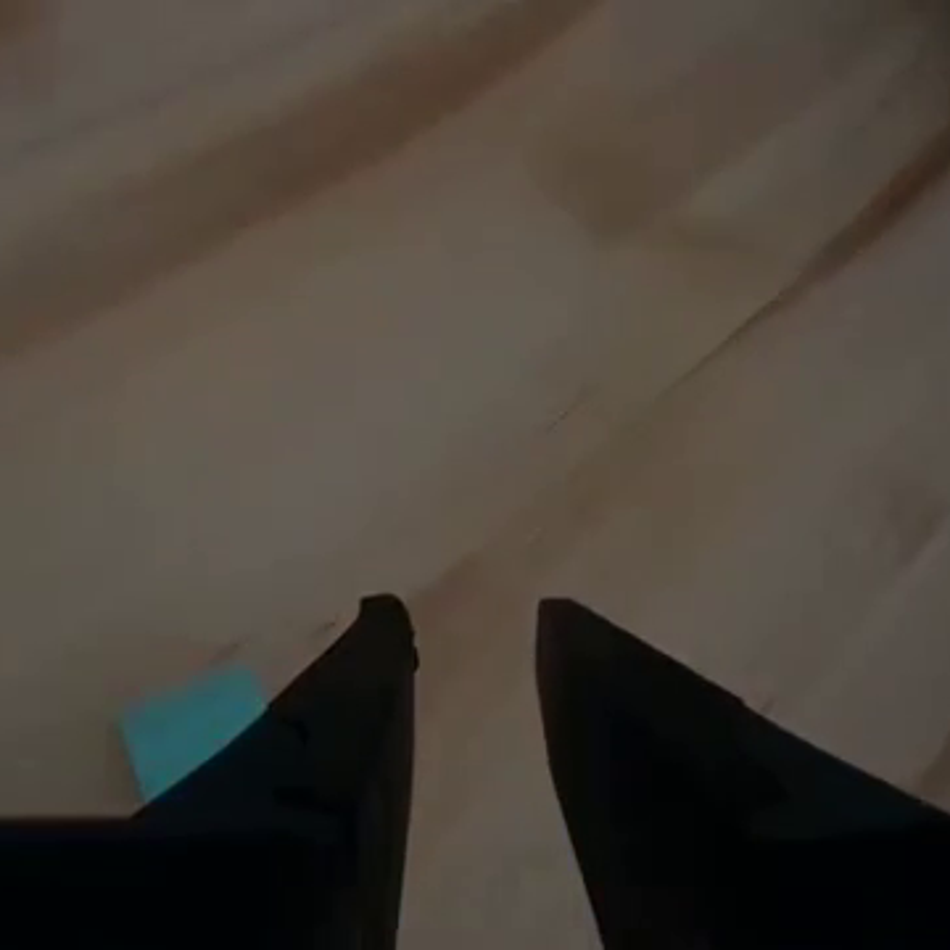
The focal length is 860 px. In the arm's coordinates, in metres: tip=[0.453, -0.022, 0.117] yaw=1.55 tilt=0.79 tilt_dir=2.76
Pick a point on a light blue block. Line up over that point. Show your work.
Light blue block: at (178, 727)
Where the gripper would land: (296, 721)
Error right in the picture ≈ -0.028 m
Error up in the picture ≈ -0.003 m
Picture right, in the arm's axes = (cos(yaw), sin(yaw)) = (cos(1.55), sin(1.55)) = (0.021, 1.000)
Picture up, in the arm's axes = (-sin(yaw), cos(yaw)) = (-1.000, 0.021)
Move = error right × picture right + error up × picture up = -0.028 × (0.021, 1.000) + (-0.003) × (-1.000, 0.021) = (0.002, -0.028) m
Goal = tip + move = (0.453, -0.022) + (0.002, -0.028) = (0.455, -0.050) m
Distance to move = √(0.002² + (-0.028)²) = 0.028 m
Lined up to begin with (within 0.02 m)? 0.028 ≥ 0.02, so no
